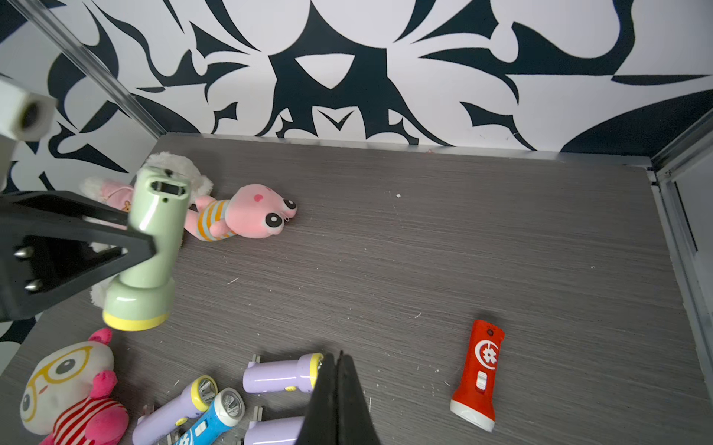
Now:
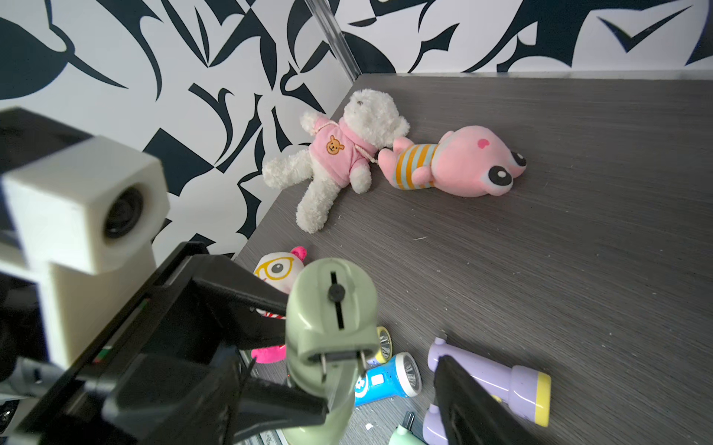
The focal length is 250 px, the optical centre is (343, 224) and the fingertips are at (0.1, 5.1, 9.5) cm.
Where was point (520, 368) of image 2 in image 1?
[304, 356]
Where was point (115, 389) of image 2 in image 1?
out of view
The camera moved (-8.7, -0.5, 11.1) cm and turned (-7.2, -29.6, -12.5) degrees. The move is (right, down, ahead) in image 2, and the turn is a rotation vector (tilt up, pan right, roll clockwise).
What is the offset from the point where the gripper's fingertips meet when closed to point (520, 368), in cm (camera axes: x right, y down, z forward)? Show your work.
Match in image 1: (304, 356)
Lens distortion: small
Without the rotation = (304, 356) rotated by (7.2, 29.6, 12.5) degrees = (410, 324)
Parallax in x = 410 - 520 = -110 px
Pixels from centre = 410 - 343 = 67 px
Depth = (focal length * move right - pixels from centre * move ahead) / parallax = (250 * (-8.7) - 67 * 11.1) / (-110) = (-2175 - 743.7) / (-110) = -2918.7 / (-110) = 26.5 cm
Right of the camera ≈ 18.9 cm
Down from the camera ≈ 14.3 cm
From the fingertips = (right, down, depth) - fingertips = (18.9, 14.3, 26.5) - (0.1, 5.1, 9.5) = (18.8, 9.2, 17.0) cm
Would closing now pinch that exact spot? no
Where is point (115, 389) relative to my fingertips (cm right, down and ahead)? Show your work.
Match in image 1: out of view, so can't triangulate
Depth by eye ≈ 9.4 cm
Right of the camera ≈ -8.6 cm
Down from the camera ≈ 5.8 cm
From the fingertips = (right, down, depth) - fingertips = (-8.6, 5.8, 9.4) - (0.1, 5.1, 9.5) = (-8.7, 0.7, -0.1) cm
Would closing now pinch that exact spot? no
